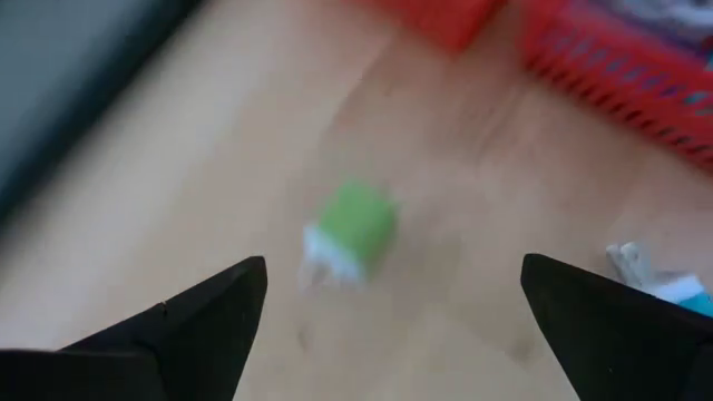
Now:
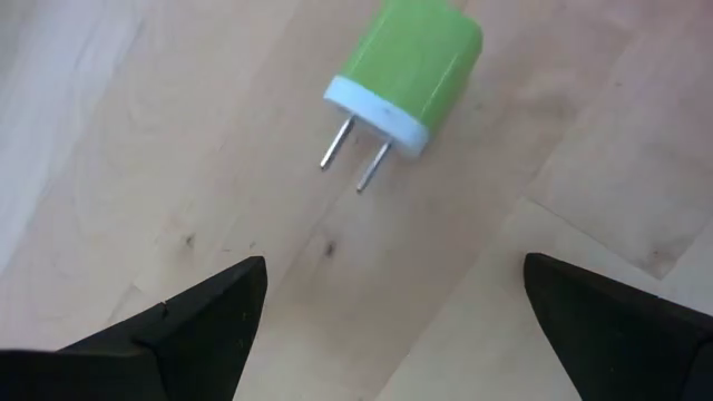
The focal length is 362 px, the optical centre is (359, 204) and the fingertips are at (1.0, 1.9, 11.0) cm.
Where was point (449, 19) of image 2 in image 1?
[372, 200]
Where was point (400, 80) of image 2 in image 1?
[344, 232]
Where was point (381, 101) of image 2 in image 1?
[334, 243]
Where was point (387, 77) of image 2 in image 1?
[337, 230]
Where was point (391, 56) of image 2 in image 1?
[340, 219]
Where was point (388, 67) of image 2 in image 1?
[337, 225]
